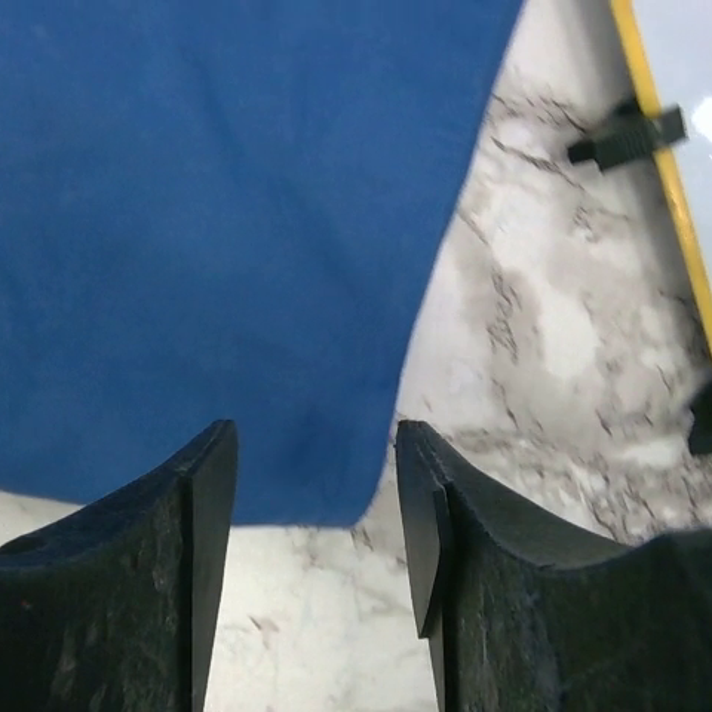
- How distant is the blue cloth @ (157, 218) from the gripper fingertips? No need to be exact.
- About 88 mm
